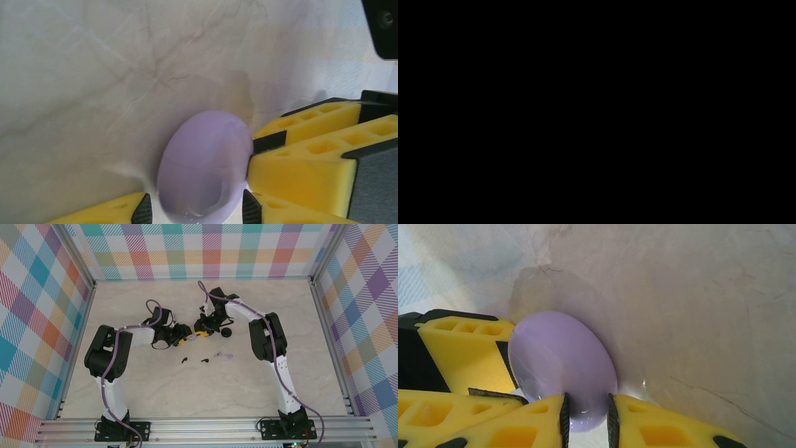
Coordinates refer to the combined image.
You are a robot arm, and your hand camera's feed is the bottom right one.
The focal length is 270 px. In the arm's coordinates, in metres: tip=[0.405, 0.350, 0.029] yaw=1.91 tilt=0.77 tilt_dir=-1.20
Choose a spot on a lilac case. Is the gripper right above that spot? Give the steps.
Lilac case: at (563, 357)
Going straight down, the gripper lands at: (588, 408)
Offset right in the picture ≈ -0.011 m
Offset up in the picture ≈ 0.017 m
Picture right, in the arm's axes = (cos(yaw), sin(yaw)) = (cos(1.91), sin(1.91)) = (-0.333, 0.943)
Picture up, in the arm's axes = (-sin(yaw), cos(yaw)) = (-0.943, -0.333)
Move = offset right * picture right + offset up * picture up = -0.011 * (-0.333, 0.943) + 0.017 * (-0.943, -0.333) = (-0.012, -0.016) m
Goal = tip + move = (0.405, 0.350) + (-0.012, -0.016) = (0.393, 0.334) m
Distance to move = sqrt((-0.012)^2 + (-0.016)^2) = 0.02000 m
Lined up (within 0.02 m)? 0.02000 >= 0.02, so no
